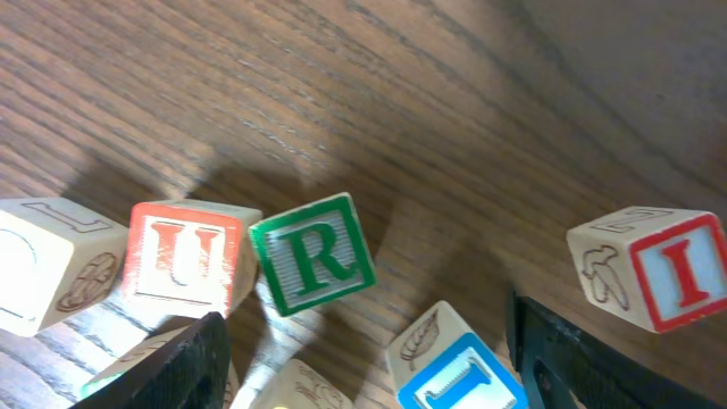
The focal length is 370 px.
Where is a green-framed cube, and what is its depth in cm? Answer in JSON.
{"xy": [309, 242], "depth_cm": 10.6}
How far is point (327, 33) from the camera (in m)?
0.133
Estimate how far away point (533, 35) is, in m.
0.137
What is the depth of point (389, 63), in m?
0.134
